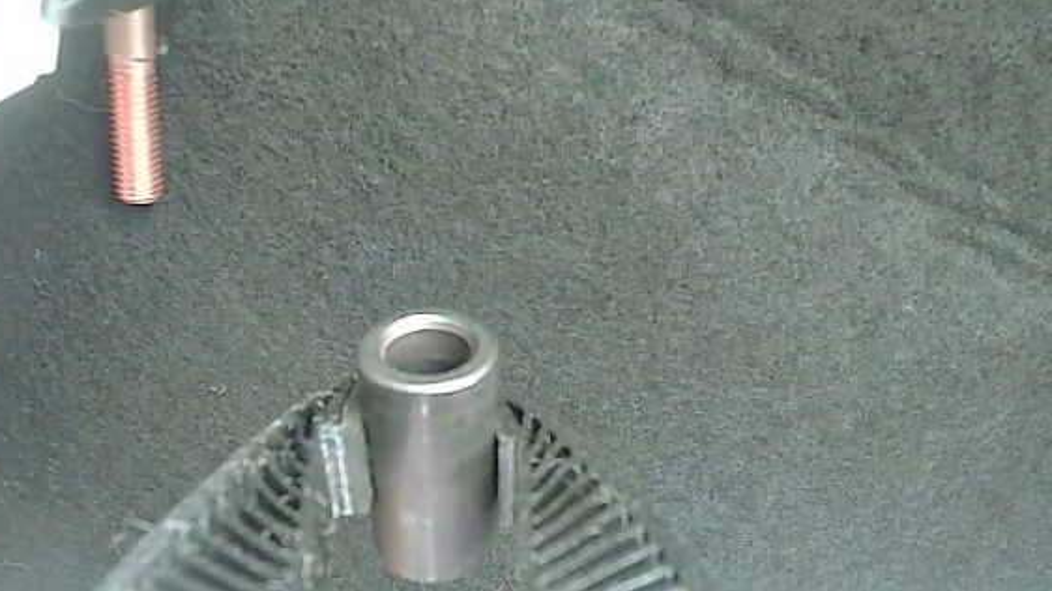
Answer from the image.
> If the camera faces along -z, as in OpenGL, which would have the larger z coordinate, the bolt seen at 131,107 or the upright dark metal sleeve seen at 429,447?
The upright dark metal sleeve.
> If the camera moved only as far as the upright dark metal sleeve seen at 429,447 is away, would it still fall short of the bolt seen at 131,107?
Yes.
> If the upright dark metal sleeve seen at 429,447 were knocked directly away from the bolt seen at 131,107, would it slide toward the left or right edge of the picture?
Right.
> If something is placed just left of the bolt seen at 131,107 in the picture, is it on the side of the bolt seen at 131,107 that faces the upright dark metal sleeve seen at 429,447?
No.
